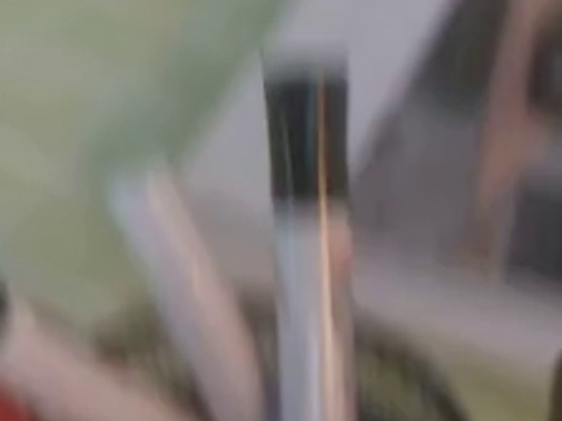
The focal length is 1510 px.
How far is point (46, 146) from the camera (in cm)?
48.1
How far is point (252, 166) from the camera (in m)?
0.441
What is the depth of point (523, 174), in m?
0.427
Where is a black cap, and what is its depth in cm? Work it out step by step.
Pixel: (304, 91)
Opposite edges: (269, 131), (344, 131)
Span in pixels = 344 - 269 = 75 px
True span ~ 1.4 cm
Distance from the camera = focal length * true span / span in pixels = 1510 * 1.4 / 75 = 28.2 cm
